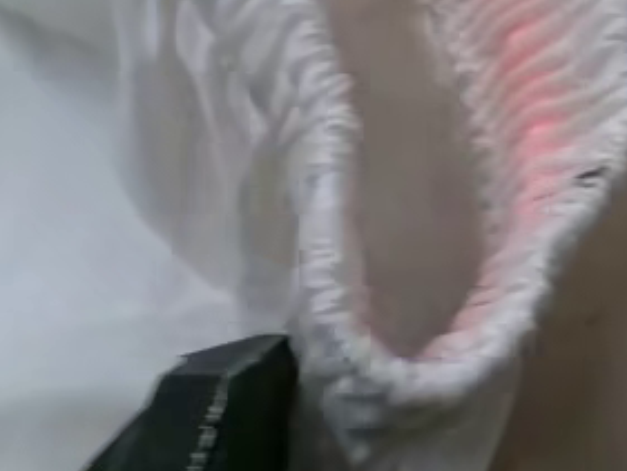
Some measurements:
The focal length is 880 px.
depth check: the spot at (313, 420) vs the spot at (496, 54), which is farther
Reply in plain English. The spot at (496, 54) is the more distant one.
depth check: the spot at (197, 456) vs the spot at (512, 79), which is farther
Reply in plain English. The spot at (512, 79) is the more distant one.
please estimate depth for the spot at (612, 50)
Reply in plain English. 0.092 m from the camera.
